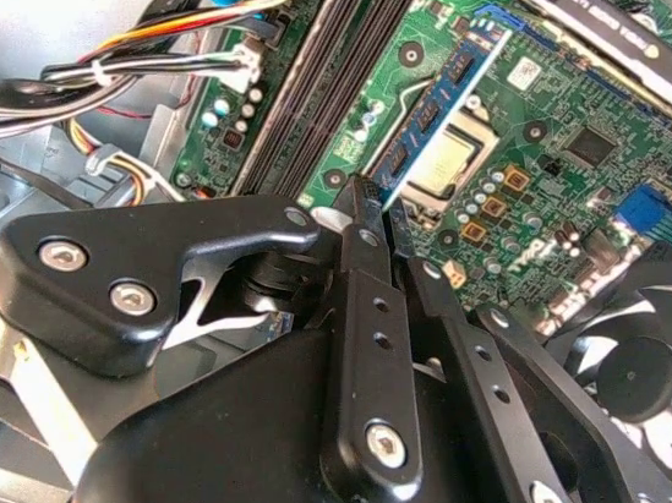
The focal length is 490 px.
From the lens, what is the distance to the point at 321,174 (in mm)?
266

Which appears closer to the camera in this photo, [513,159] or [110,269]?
[110,269]

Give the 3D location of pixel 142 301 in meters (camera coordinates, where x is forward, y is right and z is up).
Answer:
(0.073, -0.029, -0.008)

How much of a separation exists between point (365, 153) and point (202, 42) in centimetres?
9.9

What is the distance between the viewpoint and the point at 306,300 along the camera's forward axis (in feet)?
0.387

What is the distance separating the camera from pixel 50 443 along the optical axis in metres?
0.070

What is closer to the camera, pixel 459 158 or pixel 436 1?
pixel 436 1

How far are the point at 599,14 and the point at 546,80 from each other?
8.2cm

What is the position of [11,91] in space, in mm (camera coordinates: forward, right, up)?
(179, -123, 61)

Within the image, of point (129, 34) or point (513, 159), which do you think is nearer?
point (129, 34)

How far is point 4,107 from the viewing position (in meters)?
0.175

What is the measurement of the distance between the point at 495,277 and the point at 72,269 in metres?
0.264

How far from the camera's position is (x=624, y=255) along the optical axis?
9.98 inches

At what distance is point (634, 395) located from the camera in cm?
19.8

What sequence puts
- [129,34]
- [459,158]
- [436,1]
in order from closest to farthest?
[129,34] → [436,1] → [459,158]

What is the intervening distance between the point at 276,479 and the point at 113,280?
38 mm

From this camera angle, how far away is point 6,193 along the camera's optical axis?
0.886 ft

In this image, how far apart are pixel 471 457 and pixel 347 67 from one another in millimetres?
195

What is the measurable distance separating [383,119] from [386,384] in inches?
7.61

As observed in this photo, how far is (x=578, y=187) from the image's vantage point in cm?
26.2

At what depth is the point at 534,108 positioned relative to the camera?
0.240m

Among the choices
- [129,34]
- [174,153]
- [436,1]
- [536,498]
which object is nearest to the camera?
[536,498]

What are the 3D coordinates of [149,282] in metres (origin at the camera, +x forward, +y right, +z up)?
(0.077, -0.030, -0.005)
